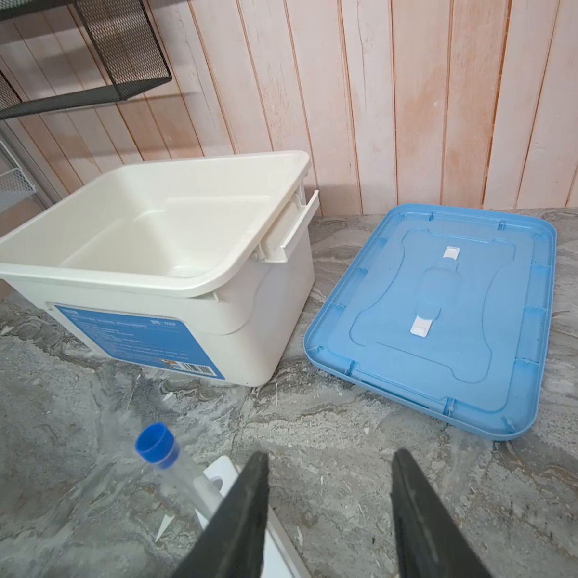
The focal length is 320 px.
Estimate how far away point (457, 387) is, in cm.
32.0
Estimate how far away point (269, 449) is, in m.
0.317
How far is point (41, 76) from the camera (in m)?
0.579
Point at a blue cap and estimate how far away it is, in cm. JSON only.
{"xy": [157, 448], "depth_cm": 16.1}
